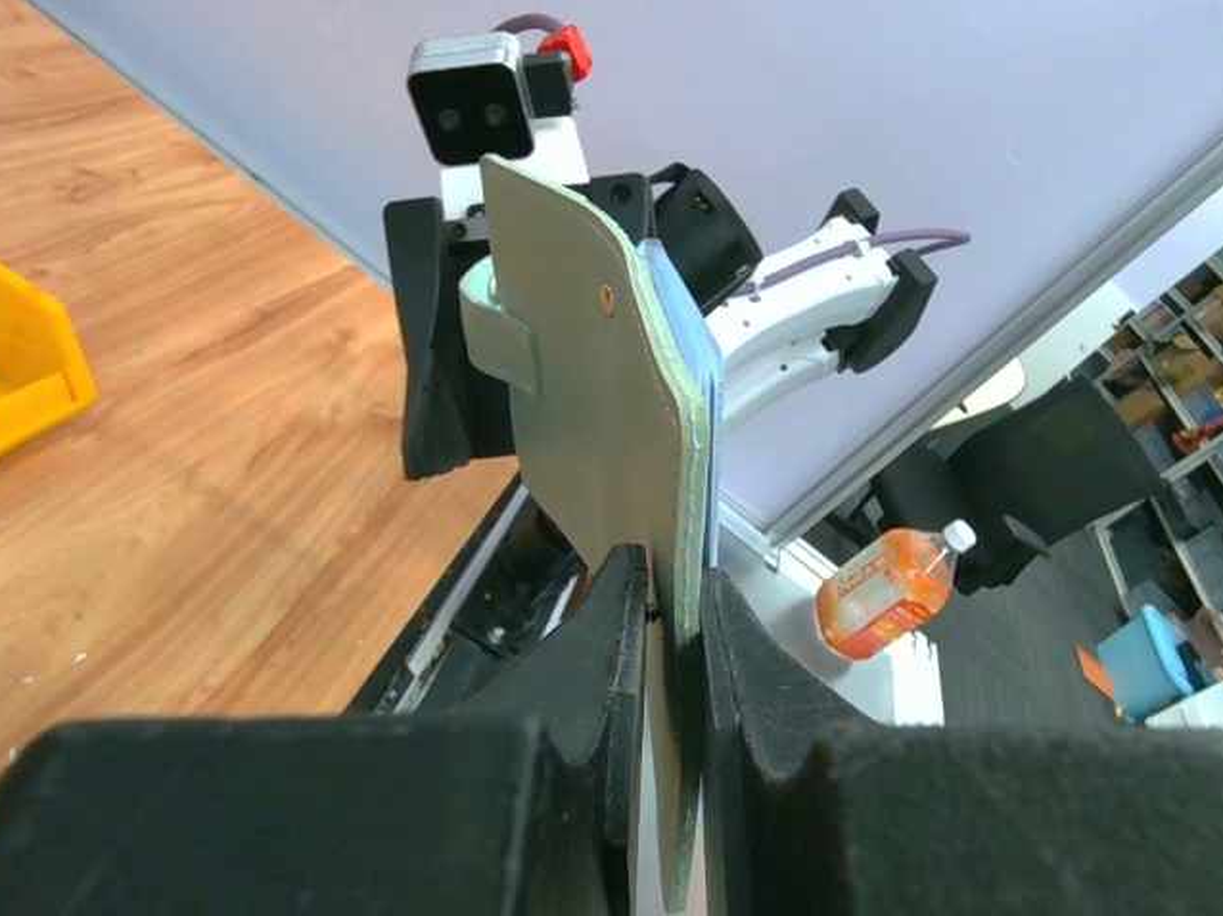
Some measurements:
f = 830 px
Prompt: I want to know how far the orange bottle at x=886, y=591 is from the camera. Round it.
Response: around 0.90 m

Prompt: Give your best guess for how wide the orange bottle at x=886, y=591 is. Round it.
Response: around 0.10 m

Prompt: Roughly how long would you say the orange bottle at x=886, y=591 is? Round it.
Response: around 0.21 m

